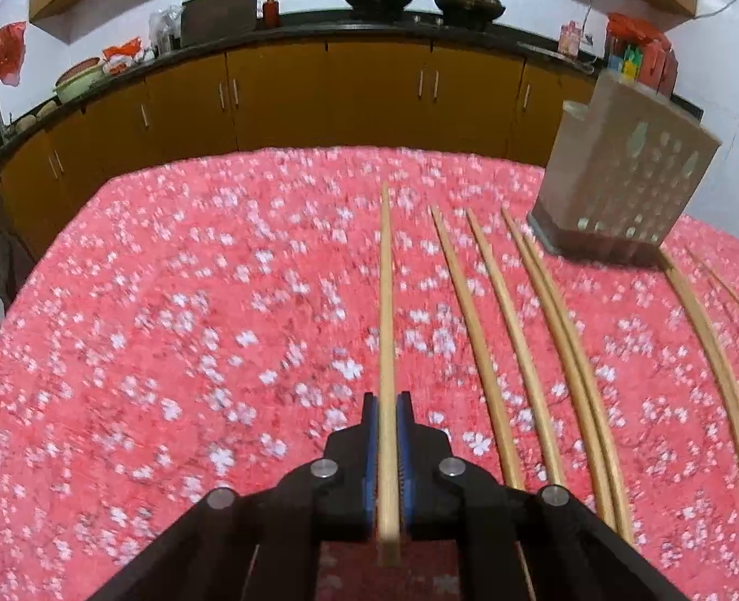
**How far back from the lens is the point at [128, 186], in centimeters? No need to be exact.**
30cm.

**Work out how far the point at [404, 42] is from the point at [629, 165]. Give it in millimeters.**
1159mm.

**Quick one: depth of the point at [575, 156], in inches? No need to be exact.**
7in.

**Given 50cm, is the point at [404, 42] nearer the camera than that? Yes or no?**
No.

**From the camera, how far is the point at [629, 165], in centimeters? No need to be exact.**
16cm.

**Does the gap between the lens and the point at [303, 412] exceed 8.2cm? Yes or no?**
Yes.

